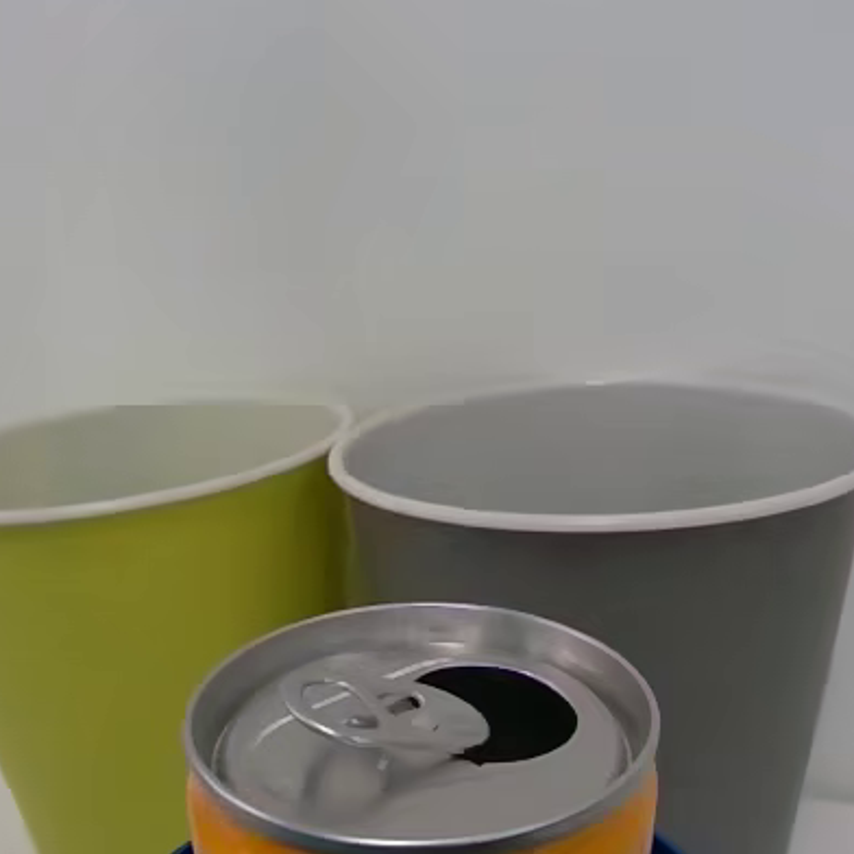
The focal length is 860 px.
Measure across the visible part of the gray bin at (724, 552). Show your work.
True size ≈ 17.7 cm
Opposite edges: (355, 570), (824, 682)
Apparent size = √((824 - 355)² + (682 - 570)²) = 482 px
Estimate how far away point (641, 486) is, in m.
0.421
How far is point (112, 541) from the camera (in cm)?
30.1
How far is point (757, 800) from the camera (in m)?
0.312
